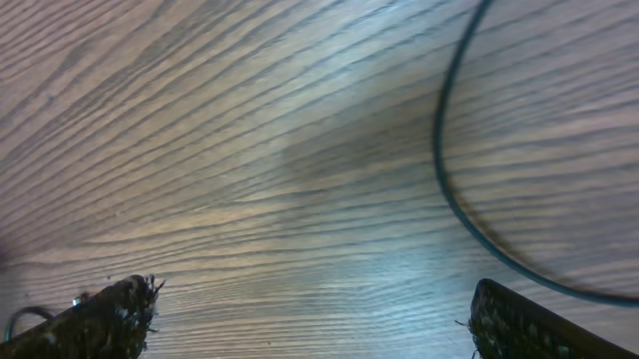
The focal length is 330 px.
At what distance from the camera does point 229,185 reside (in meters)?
0.200

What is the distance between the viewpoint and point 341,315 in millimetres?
208

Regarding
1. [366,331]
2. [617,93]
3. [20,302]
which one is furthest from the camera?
[20,302]

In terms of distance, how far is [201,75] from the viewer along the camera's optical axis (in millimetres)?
183

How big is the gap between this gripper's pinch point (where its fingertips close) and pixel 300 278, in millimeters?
117

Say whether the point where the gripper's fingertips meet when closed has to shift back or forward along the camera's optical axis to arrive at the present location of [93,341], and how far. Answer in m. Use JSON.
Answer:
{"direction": "back", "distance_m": 0.024}

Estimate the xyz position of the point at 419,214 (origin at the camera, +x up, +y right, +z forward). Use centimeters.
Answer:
(-2.0, 5.6, 17.6)

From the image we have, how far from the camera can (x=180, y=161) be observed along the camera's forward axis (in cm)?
20.3

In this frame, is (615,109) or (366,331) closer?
(615,109)

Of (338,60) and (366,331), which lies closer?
(338,60)

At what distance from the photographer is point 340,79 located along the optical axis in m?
0.165

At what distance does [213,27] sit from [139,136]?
8.5cm

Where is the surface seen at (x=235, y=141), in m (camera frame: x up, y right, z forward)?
(0.021, -0.048, 0.190)

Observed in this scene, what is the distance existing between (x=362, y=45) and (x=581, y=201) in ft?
0.429

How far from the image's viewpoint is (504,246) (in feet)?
0.560

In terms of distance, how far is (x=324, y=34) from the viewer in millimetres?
161

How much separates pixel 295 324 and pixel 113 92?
0.626 ft

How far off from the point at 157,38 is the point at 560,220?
0.775 ft

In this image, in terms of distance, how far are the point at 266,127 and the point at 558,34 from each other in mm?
144

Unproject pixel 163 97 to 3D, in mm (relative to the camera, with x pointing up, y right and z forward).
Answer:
(48, -92, 193)

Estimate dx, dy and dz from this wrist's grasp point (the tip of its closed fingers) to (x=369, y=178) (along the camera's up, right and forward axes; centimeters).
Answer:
(3.5, 2.9, 8.2)

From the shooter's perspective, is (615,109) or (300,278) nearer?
(615,109)

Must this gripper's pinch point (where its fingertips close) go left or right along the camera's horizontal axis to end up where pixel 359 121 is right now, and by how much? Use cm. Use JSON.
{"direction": "right", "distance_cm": 2.3}

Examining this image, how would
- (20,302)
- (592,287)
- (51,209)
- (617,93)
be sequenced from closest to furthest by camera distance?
(617,93), (592,287), (51,209), (20,302)

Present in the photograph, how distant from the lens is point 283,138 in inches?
7.17

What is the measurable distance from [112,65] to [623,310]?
0.314m

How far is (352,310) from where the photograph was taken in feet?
0.673
